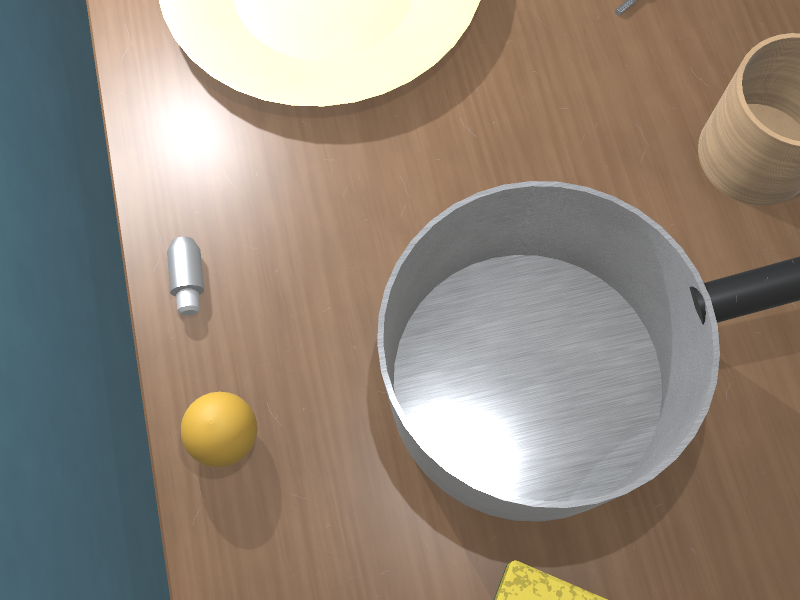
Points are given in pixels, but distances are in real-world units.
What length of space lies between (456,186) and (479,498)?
21.5cm

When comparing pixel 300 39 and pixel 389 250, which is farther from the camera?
pixel 300 39

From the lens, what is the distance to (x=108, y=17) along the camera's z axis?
24.87 inches

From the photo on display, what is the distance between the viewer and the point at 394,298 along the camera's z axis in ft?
1.571

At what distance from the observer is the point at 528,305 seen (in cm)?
55.1

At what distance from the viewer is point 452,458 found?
52.2 cm

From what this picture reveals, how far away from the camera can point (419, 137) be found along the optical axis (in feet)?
1.953

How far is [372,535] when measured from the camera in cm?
51.3

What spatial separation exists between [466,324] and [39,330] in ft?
1.471

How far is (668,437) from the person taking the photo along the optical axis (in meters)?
0.477

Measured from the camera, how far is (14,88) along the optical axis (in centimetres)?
89.4

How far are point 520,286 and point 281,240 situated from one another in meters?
0.153

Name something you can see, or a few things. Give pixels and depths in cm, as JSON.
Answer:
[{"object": "pot", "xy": [554, 347], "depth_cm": 54.2}, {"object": "ball", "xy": [218, 429], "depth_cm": 49.2}]

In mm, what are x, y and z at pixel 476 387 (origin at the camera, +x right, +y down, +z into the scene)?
(45, 52, 535)

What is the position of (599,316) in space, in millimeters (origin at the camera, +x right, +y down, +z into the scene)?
(121, 10, 548)

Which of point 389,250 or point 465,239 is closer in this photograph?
point 465,239

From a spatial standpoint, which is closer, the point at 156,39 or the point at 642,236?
the point at 642,236

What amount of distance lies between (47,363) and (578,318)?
0.502 metres
